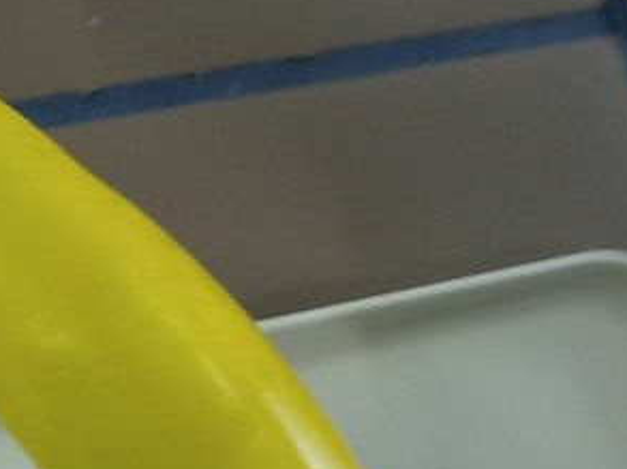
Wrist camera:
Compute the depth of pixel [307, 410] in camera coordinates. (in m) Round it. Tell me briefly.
About 0.15 meters.
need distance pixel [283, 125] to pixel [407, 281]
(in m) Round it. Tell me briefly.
Roughly 0.06 meters.
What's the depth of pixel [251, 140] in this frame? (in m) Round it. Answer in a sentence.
It's about 0.28 meters away.
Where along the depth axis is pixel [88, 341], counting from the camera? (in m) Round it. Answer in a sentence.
It's 0.14 meters away.
